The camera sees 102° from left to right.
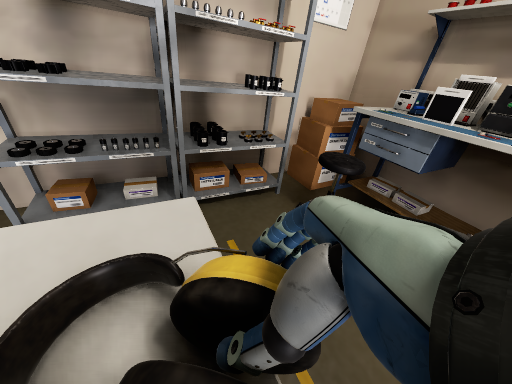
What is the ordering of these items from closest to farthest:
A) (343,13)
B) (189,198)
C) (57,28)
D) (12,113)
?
1. (189,198)
2. (57,28)
3. (12,113)
4. (343,13)

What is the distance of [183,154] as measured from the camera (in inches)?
56.60

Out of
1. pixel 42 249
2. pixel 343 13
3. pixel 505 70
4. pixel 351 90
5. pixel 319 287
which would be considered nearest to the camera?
pixel 319 287

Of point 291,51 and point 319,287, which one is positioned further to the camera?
point 291,51

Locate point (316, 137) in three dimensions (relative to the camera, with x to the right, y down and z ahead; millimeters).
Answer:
(594, -536, 2046)

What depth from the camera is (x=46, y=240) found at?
22.8 cm

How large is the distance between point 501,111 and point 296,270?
1784mm

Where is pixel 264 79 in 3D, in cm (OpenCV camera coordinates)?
(6.2, -81.7, 151.1)

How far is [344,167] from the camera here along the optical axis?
4.530 feet

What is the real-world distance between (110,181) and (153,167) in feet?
1.125

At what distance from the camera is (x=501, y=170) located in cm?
147.4

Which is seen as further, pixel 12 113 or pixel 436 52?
pixel 436 52

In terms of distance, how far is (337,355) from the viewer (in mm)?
936

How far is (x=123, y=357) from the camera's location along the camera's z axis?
0.488 ft

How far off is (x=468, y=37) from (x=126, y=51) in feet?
7.880

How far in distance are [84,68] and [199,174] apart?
0.959 m

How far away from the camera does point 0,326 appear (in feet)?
0.514

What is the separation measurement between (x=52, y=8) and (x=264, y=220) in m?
1.793

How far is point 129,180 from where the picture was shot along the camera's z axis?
1.617 m

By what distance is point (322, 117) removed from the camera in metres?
2.027

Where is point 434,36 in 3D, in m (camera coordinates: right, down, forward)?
(1.440, -1.254, 1.679)

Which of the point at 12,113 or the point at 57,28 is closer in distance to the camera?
the point at 57,28

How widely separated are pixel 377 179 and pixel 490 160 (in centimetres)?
73.0
